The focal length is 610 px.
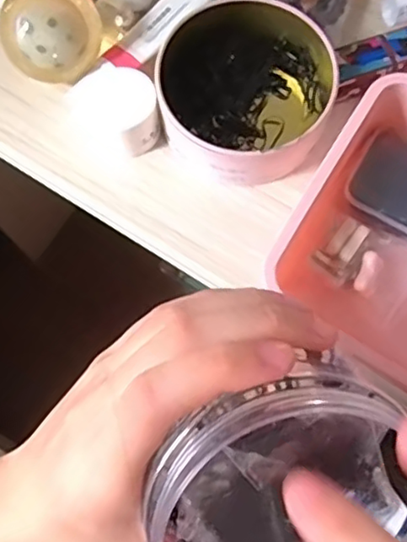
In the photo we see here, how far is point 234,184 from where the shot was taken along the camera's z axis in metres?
0.34

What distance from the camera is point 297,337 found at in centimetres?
17.9

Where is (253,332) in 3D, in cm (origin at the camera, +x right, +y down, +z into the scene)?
(1.4, 1.7, 17.5)

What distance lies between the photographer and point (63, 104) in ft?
1.14

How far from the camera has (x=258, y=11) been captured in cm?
35.0

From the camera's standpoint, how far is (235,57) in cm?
35.0

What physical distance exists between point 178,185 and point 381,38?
142mm

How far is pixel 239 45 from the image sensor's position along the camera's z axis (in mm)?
351

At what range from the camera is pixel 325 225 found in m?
0.33

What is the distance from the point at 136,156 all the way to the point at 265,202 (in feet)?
0.26

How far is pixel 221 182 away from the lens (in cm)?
33.9

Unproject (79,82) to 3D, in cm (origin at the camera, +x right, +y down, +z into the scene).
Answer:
(-7.0, -10.8, 34.3)

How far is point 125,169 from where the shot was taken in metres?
0.35

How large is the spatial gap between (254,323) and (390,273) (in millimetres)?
165

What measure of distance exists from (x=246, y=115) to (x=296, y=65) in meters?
0.04

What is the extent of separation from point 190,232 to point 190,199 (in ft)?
0.06

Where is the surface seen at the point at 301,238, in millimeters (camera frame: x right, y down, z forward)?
(52, -18, 325)
